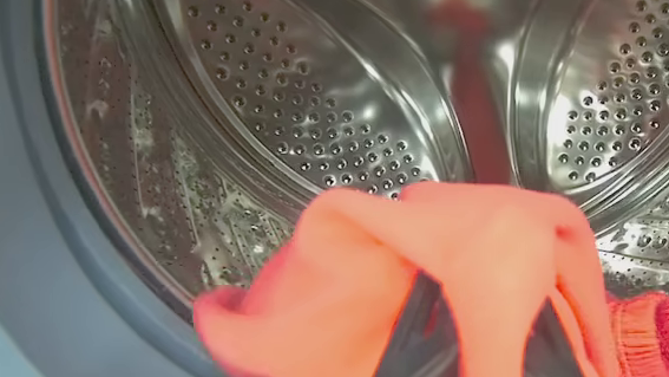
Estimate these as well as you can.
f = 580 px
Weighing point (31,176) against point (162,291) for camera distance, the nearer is point (31,176).
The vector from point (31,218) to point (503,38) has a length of 342mm.
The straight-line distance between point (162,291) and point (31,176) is 78mm.
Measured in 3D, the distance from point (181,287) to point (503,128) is 293mm.
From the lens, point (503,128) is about 461mm away.
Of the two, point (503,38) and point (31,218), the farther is point (503,38).
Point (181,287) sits 270mm from the camera.
